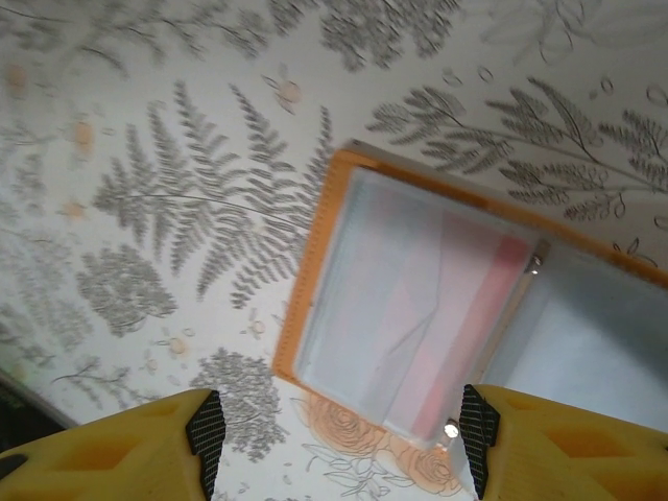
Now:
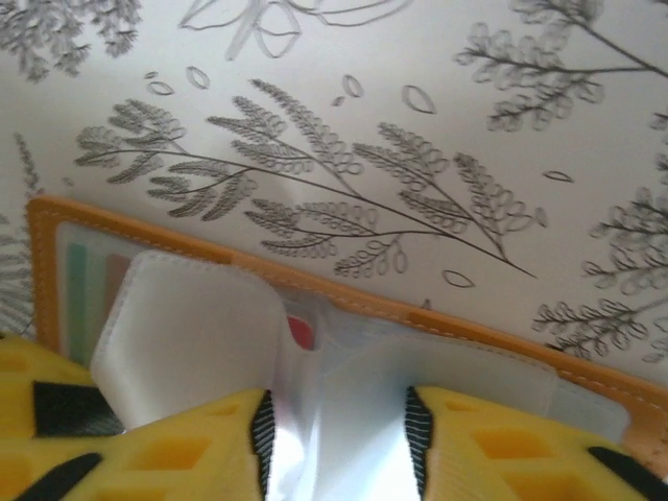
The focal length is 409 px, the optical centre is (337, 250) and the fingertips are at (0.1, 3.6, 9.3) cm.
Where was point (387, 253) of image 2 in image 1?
[610, 203]
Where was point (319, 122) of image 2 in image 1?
[574, 109]
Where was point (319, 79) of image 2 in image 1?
[581, 80]
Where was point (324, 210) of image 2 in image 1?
[564, 170]
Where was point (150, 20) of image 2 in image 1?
[457, 36]
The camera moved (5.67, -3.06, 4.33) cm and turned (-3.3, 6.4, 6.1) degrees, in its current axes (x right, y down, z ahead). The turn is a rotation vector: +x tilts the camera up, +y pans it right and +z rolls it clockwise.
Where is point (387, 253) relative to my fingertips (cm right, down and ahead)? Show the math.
In image 1: (610, 203)
Lens distortion: small
With the camera's turn undone = (610, 203) rotated by (3.3, -6.4, -6.1) degrees = (543, 158)
Parallax in x = 543 - 387 = 156 px
Pixels from centre = 543 - 337 = 206 px
Depth = (focal length * move right - pixels from centre * move ahead) / parallax = (409 * 5.67 - 206 * 4.33) / 156 = (2319.03 - 891.98) / 156 = 1427.05 / 156 = 9.1 cm
Right of the camera = (x - centre x) * depth / focal length = (387 - 337) * 9.1 / 409 = 1.1 cm
Down from the camera = (y - centre y) * depth / focal length = (253 - 250) * 9.1 / 409 = 0.1 cm
Offset = (right, down, depth) - fingertips = (1.1, 0.1, 9.1) - (0.1, 3.6, 9.3) = (1.0, -3.5, -0.2) cm
Between the fingers? no
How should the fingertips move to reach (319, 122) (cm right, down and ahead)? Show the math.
In image 1: (574, 109)
Lens distortion: small
With the camera's turn undone = (574, 109) rotated by (3.3, -6.4, -6.1) degrees = (504, 69)
Parallax in x = 504 - 319 = 185 px
Pixels from centre = 504 - 337 = 167 px
Depth = (focal length * move right - pixels from centre * move ahead) / parallax = (409 * 5.67 - 167 * 4.33) / 185 = (2319.03 - 723.11) / 185 = 1595.92 / 185 = 8.6 cm
Right of the camera = (x - centre x) * depth / focal length = (319 - 337) * 8.6 / 409 = -0.4 cm
Down from the camera = (y - centre y) * depth / focal length = (122 - 250) * 8.6 / 409 = -2.7 cm
Offset = (right, down, depth) - fingertips = (-0.4, -2.7, 8.6) - (0.1, 3.6, 9.3) = (-0.5, -6.3, -0.7) cm
Between the fingers? no
